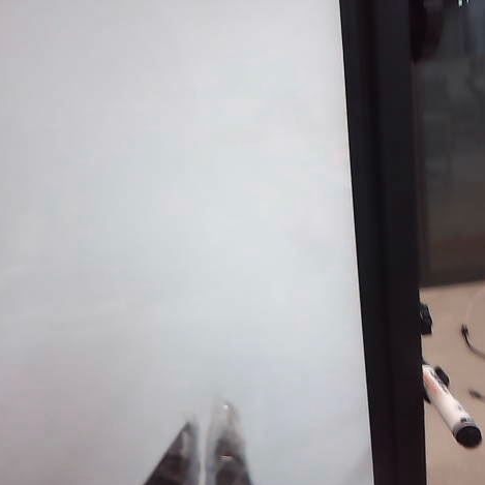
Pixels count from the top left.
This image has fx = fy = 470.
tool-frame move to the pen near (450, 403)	0.135 m to the right, 0.163 m down and 0.147 m forward
